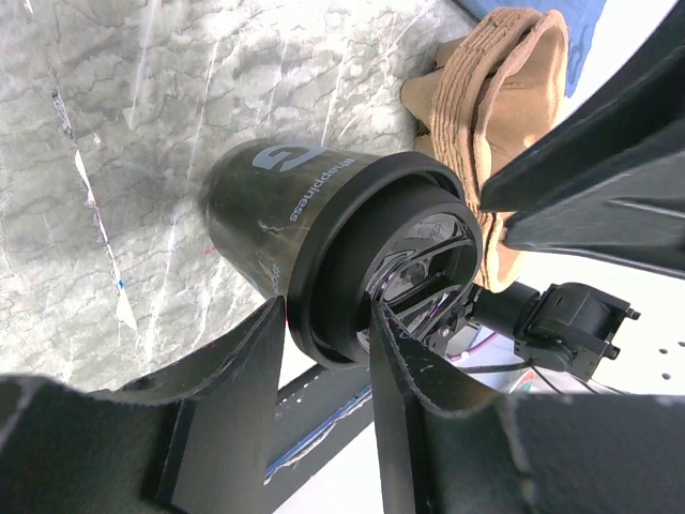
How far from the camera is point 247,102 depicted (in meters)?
0.200

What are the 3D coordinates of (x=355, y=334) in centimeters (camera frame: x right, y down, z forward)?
(0.5, 2.5, 13.9)

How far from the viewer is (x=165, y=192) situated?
0.187 meters

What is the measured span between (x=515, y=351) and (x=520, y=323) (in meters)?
0.032

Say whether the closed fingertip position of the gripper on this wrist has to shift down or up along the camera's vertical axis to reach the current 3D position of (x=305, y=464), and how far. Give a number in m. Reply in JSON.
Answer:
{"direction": "down", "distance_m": 0.159}

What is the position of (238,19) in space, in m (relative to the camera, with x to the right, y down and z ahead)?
(-0.045, -0.105, 0.182)

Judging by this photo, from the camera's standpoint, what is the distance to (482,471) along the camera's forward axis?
39mm

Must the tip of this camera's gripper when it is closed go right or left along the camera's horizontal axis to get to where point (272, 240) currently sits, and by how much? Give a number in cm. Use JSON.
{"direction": "left", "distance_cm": 1.9}

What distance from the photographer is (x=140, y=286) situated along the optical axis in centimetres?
19.6

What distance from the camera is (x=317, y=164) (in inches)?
6.21

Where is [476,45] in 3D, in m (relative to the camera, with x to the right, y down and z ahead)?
(0.075, -0.118, 0.229)

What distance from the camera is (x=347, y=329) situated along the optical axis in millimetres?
136

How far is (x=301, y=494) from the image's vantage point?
0.379m

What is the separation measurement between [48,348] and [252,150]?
0.405ft

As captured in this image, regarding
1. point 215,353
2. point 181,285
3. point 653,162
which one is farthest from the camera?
point 181,285

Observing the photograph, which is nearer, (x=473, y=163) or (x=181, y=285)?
(x=181, y=285)

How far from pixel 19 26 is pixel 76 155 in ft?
0.141

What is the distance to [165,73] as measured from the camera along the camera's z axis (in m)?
0.169

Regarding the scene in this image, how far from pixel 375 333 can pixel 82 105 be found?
0.135 metres

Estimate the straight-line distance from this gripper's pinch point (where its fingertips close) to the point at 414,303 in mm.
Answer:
36

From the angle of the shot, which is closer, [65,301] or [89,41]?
[89,41]

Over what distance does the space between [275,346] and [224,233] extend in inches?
2.83

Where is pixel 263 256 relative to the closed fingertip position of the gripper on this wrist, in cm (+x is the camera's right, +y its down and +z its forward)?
(-2.3, -1.9, 0.8)

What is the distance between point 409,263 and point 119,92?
0.420ft

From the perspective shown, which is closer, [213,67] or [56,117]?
[56,117]

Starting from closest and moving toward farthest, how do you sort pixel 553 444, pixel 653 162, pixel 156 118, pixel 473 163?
pixel 553 444 → pixel 653 162 → pixel 156 118 → pixel 473 163

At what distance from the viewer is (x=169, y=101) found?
0.571ft
